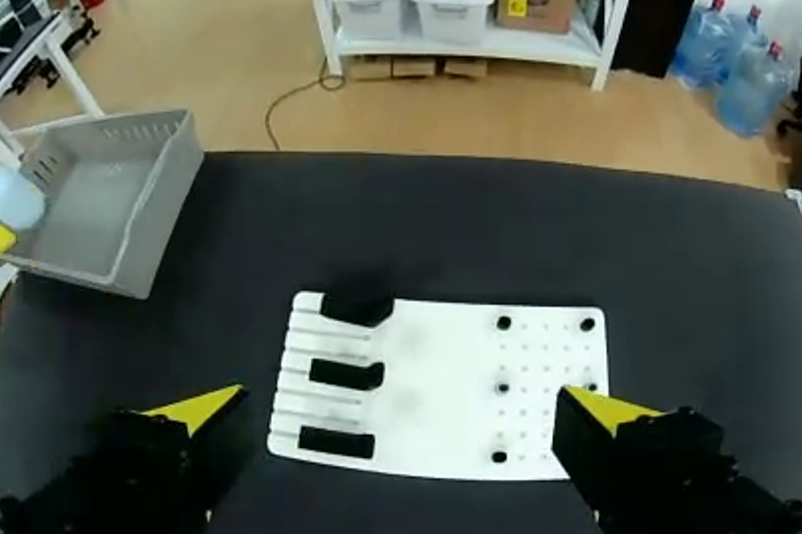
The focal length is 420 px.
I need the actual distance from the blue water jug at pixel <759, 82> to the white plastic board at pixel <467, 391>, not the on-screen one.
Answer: Approximately 71.6 inches
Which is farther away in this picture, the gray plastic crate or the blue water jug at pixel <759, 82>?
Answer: The blue water jug
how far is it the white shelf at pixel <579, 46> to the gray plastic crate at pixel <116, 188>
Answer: Approximately 66.5 inches
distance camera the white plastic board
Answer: Approximately 13.6 inches
